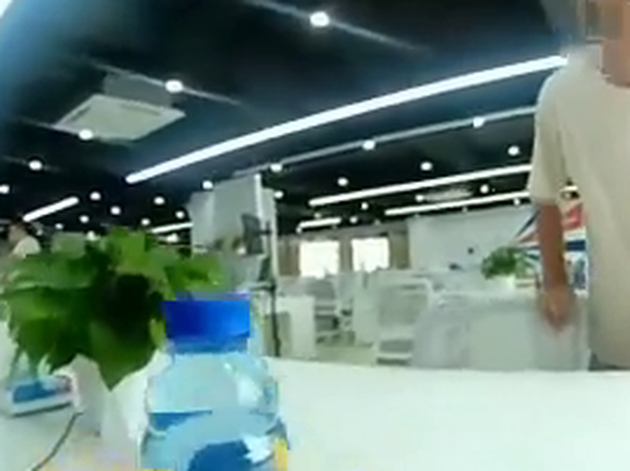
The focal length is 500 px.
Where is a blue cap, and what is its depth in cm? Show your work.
Position in the image: (211, 320)
Opposite edges: (166, 320), (250, 320)
Size in the image = 250 − 166 = 84 px
Real size ≈ 3.6 cm
Depth = focal length × real size ÷ size in the image = 500 × 3.6 ÷ 84 = 21.4 cm
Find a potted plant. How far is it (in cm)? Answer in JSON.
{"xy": [80, 297], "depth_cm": 60.1}
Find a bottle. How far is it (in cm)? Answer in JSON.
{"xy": [215, 434], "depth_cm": 19.2}
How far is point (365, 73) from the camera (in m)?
3.92
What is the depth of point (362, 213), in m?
5.54
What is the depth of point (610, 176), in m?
0.85
